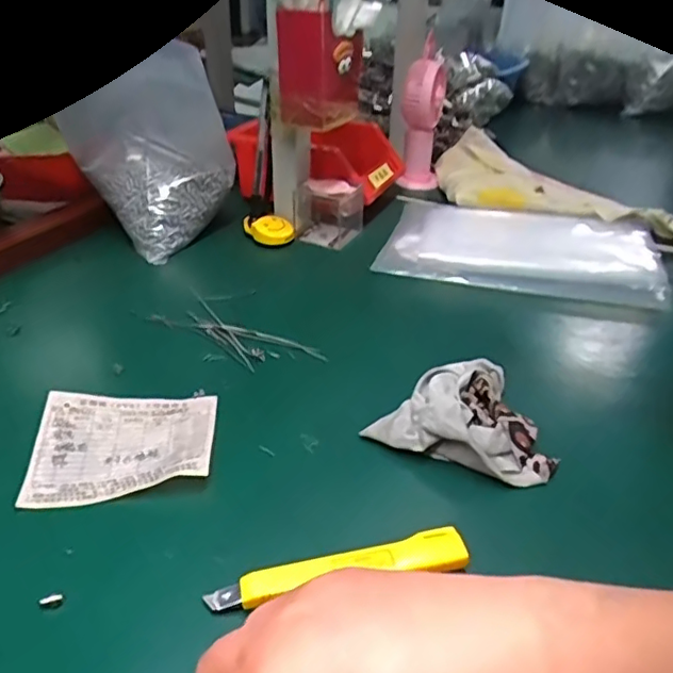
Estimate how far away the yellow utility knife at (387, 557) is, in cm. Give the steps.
Edge pixels: (202, 596), (466, 547)
True size across the line of sight ~ 13.4 cm
Size in the image = sqrt((466 - 202)**2 + (596 - 547)**2) = 269 px
Focal length ~ 630 px
Distance from the camera = focal length * true size / size in the image = 630 * 13.4 / 269 = 31.4 cm
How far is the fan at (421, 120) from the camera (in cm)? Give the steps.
Edge pixels: (430, 31), (414, 190)
True size across the line of sight ~ 19.9 cm
Size in the image = sqrt((430 - 414)**2 + (190 - 31)**2) = 160 px
Distance from the camera = focal length * true size / size in the image = 630 * 19.9 / 160 = 78.4 cm
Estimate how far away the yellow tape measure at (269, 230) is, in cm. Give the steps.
Edge pixels: (243, 230), (294, 230)
True size across the line of sight ~ 5.4 cm
Size in the image = 294 - 243 = 51 px
Distance from the camera = focal length * true size / size in the image = 630 * 5.4 / 51 = 66.7 cm
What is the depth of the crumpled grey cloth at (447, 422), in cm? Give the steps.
Edge pixels: (376, 419), (552, 476)
True size across the line of sight ~ 12.1 cm
Size in the image = sqrt((552 - 376)**2 + (476 - 419)**2) = 185 px
Distance from the camera = focal length * true size / size in the image = 630 * 12.1 / 185 = 41.2 cm
